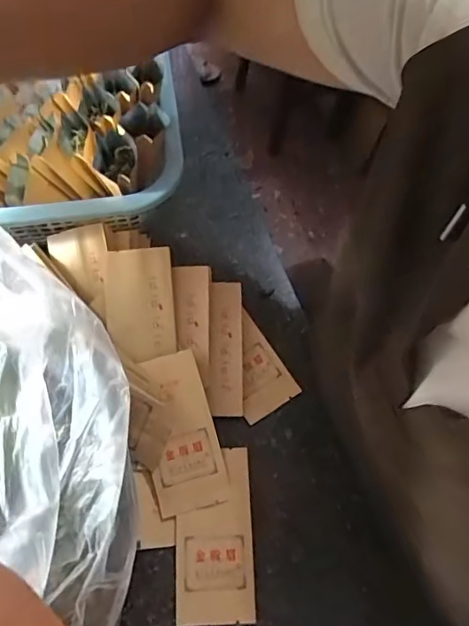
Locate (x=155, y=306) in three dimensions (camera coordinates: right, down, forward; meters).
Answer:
(-0.061, -0.005, 0.377)

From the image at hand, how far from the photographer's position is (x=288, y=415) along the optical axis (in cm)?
39.7

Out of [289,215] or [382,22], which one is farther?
[289,215]

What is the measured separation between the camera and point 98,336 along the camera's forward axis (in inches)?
9.82

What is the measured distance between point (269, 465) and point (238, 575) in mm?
76

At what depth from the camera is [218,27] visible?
0.311m

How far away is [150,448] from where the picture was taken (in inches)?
14.07

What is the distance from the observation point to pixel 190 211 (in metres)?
0.479

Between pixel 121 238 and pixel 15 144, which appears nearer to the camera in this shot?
pixel 15 144

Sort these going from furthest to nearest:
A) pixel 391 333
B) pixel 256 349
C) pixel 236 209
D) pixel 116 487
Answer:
pixel 236 209 → pixel 256 349 → pixel 391 333 → pixel 116 487

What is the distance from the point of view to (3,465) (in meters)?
0.220

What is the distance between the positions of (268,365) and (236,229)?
0.142 metres

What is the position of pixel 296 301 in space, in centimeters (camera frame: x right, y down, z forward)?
(5.5, -1.1, 44.2)

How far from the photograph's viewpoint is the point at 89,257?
397 mm

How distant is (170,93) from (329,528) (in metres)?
0.357

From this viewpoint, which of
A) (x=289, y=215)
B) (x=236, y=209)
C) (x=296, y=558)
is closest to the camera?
(x=296, y=558)

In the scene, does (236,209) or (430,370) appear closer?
(430,370)

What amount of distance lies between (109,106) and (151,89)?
38 mm

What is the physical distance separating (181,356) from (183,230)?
15.2cm

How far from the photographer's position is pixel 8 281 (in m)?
0.259

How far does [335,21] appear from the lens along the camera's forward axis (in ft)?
0.828

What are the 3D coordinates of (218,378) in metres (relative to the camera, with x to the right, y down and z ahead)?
(-0.013, 0.051, 0.392)
